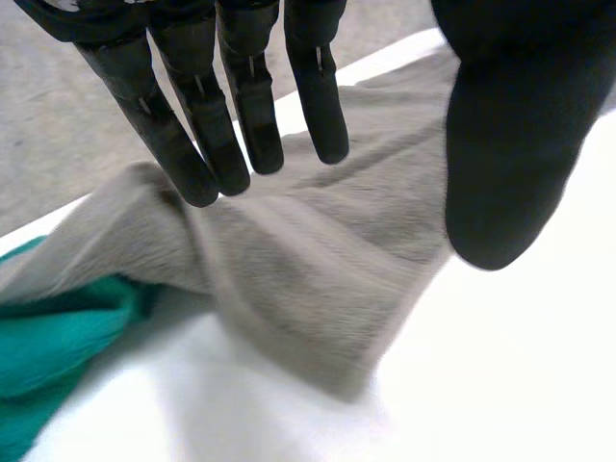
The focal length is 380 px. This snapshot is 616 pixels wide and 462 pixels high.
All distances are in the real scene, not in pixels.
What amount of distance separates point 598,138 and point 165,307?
0.31 metres

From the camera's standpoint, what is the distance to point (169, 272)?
0.725 feet

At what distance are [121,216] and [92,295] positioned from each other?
0.05 m

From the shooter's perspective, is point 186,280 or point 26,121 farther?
point 26,121

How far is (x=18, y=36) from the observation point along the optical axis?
18.52 inches

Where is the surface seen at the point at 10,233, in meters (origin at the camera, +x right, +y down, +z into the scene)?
(-0.420, -0.001, 0.526)

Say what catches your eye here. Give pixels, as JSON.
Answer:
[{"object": "towel", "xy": [308, 261]}]

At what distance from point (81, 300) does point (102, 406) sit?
0.06 meters

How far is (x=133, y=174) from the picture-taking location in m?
0.21

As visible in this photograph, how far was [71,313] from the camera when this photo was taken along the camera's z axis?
20.6cm

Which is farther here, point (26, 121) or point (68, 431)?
point (26, 121)

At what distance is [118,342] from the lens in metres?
0.22

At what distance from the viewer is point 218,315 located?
0.23 meters

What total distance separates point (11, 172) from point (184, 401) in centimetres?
49.4

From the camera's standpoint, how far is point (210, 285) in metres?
0.23

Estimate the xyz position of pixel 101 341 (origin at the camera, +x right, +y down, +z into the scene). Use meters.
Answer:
(-0.111, 0.057, 0.200)

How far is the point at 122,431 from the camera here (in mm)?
184

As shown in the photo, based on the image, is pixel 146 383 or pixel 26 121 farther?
pixel 26 121
